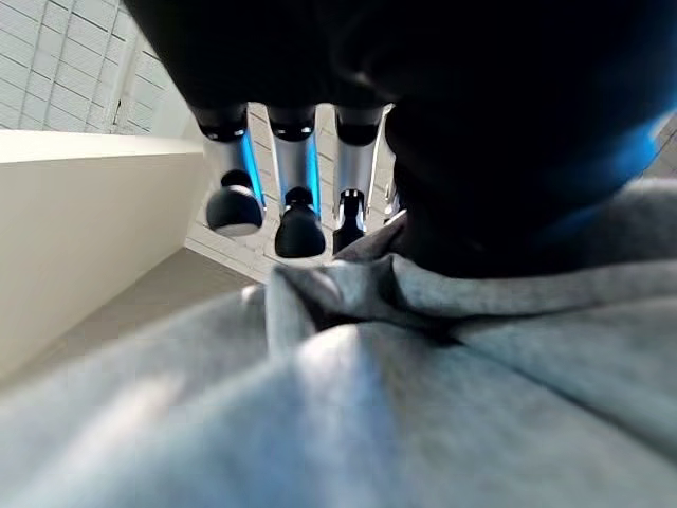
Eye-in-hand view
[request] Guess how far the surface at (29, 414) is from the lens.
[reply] 80 millimeters
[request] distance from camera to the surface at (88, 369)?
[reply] 93 millimeters
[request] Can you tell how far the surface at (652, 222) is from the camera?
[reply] 62 millimeters
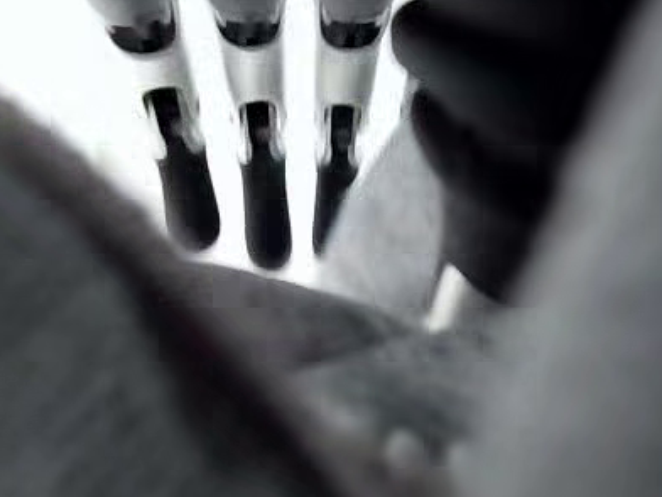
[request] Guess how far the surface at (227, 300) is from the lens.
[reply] 100 millimeters
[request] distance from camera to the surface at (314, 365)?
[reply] 98 millimeters
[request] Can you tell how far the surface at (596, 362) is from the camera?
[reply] 69 millimeters
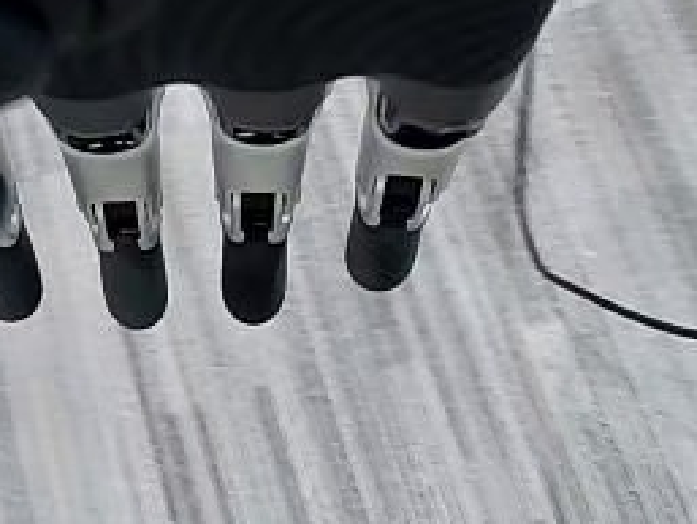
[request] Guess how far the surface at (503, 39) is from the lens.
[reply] 98 millimeters
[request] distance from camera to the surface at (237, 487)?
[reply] 599 millimeters
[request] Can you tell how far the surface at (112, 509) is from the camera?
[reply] 589 millimeters
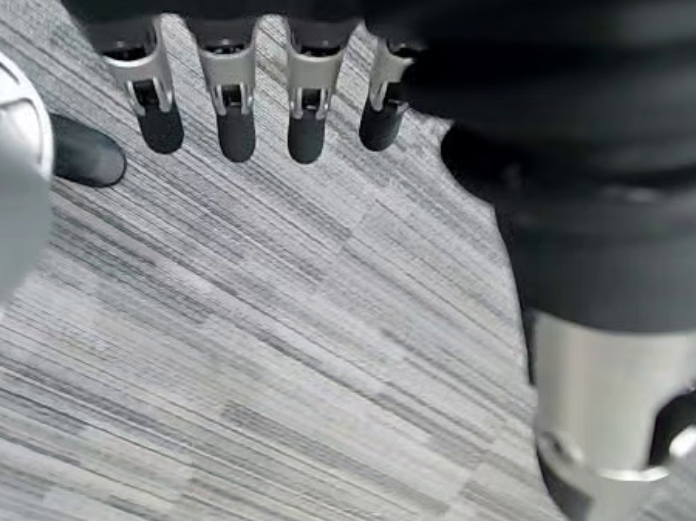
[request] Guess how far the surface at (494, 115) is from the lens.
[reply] 57 millimeters
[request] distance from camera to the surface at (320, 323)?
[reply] 678 millimeters
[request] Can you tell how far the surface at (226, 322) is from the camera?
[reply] 626 millimeters
